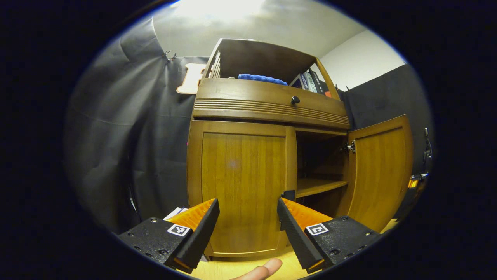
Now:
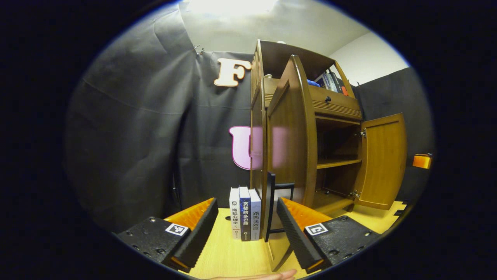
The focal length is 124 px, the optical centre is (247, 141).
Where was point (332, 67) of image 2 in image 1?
[313, 66]
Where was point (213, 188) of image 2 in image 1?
[172, 204]
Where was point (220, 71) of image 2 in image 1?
[185, 77]
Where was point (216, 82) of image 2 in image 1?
[178, 89]
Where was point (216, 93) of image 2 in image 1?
[178, 102]
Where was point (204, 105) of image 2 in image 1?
[165, 115]
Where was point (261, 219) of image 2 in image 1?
hidden
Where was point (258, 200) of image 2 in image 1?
hidden
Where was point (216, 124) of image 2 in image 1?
[174, 136]
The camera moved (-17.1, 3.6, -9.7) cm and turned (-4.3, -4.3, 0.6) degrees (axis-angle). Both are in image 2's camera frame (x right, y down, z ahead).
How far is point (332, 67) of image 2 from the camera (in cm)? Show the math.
Same point in image 1: (313, 66)
Lens distortion: too large to triangulate
Depth by eye ≈ 62.2 cm
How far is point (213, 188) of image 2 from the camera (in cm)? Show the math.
Same point in image 1: (172, 204)
Lens distortion: too large to triangulate
Depth by eye ≈ 67.2 cm
